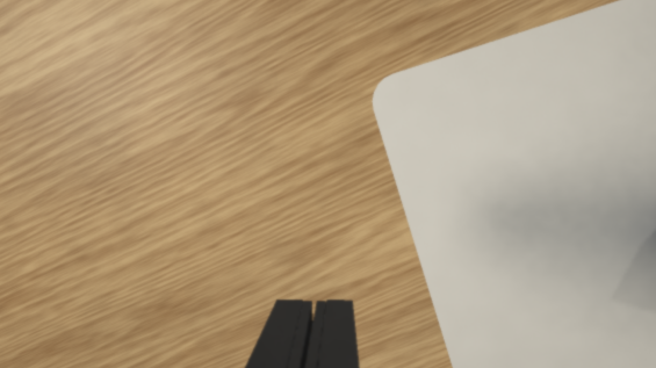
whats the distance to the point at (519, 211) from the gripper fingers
~13.2cm.

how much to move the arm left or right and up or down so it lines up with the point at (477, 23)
Right: 6.1cm, up: 8.2cm.

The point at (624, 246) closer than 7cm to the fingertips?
No.

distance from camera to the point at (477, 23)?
~18.0cm.

